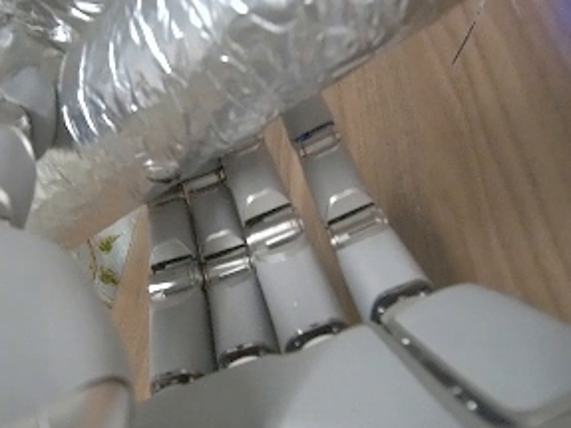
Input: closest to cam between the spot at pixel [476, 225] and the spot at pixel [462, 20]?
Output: the spot at pixel [476, 225]
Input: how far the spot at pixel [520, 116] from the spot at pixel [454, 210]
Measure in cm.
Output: about 4.0 cm
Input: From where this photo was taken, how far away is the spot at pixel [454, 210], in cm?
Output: about 20.2 cm
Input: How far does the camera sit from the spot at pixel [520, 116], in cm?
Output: about 20.1 cm
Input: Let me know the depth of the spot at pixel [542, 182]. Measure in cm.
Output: about 18.0 cm
